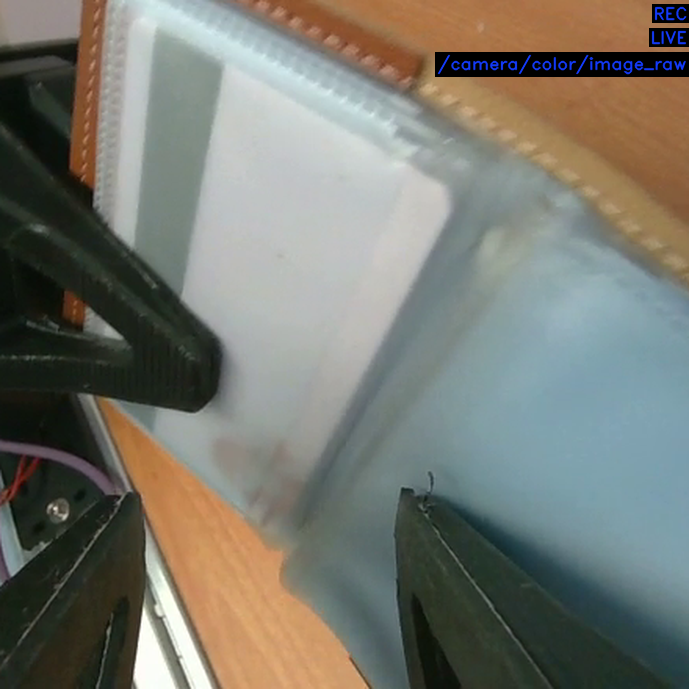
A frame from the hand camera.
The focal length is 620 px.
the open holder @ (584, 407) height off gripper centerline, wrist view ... Up 30 millimeters.
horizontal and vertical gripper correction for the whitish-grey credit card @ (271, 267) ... Right 0 millimeters, up 38 millimeters.
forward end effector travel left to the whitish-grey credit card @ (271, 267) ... 12 millimeters.
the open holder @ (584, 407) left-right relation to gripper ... Right.
